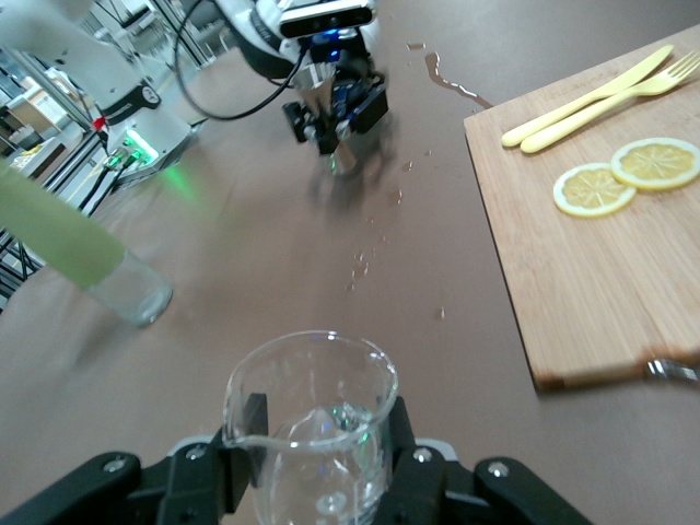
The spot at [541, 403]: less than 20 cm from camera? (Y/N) N
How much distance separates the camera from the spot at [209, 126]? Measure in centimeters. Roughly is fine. Approximately 99 cm
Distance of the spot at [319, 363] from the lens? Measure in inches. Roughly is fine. Approximately 7 in
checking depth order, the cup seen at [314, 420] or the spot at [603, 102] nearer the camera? The cup seen at [314, 420]
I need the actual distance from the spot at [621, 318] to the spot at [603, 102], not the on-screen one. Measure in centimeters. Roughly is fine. Approximately 22 cm
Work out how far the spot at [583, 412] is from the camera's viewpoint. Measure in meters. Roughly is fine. Approximately 0.25 m
